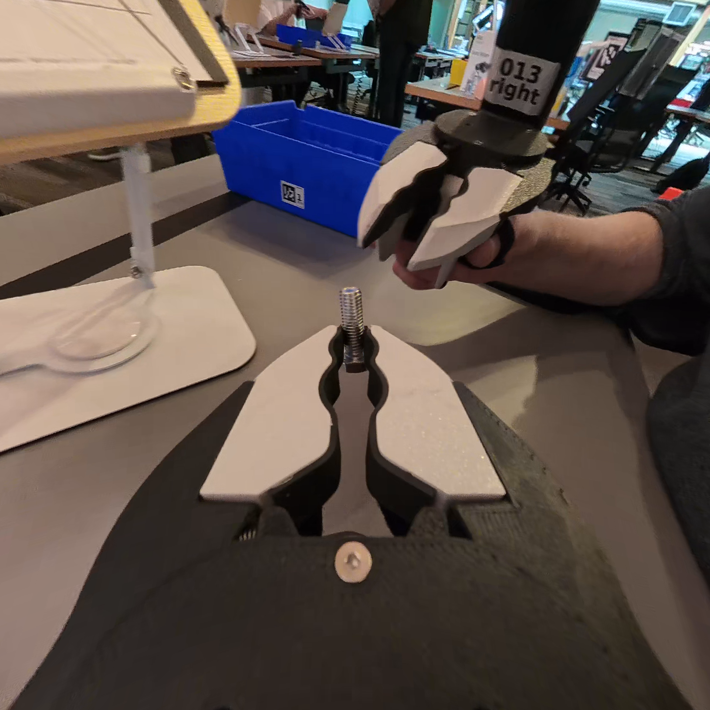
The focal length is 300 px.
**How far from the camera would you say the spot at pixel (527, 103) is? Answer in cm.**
19 centimetres

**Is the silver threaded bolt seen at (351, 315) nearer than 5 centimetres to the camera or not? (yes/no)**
no

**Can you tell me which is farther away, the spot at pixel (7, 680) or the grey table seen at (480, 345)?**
the grey table seen at (480, 345)

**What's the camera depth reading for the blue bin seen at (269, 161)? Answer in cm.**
42 centimetres

